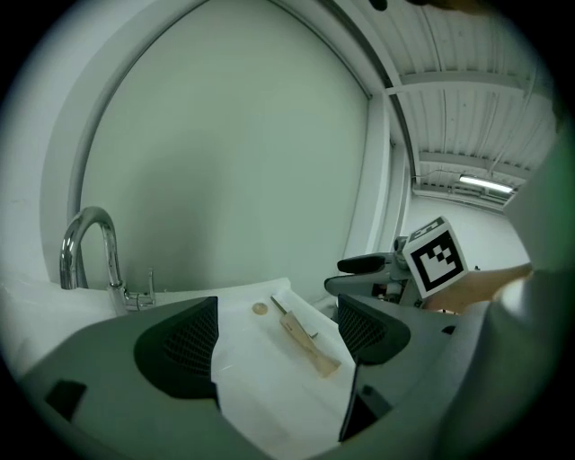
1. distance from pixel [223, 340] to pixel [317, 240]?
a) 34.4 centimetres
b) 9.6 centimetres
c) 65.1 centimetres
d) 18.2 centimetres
c
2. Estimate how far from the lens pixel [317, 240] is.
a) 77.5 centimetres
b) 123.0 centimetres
a
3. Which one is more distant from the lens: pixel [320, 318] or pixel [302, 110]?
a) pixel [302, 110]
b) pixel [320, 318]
a
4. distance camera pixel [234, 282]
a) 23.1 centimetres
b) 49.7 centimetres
b
